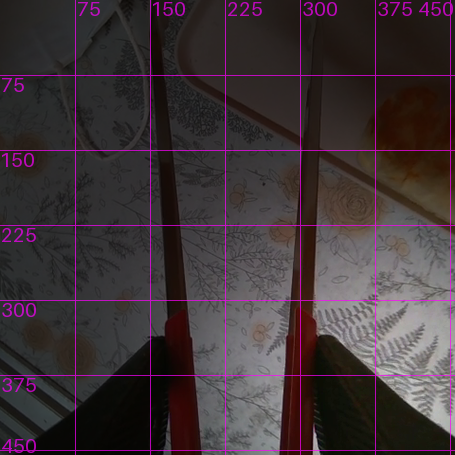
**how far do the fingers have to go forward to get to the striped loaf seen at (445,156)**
around 14 cm

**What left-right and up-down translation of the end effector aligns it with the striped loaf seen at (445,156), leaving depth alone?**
right: 12 cm and up: 1 cm

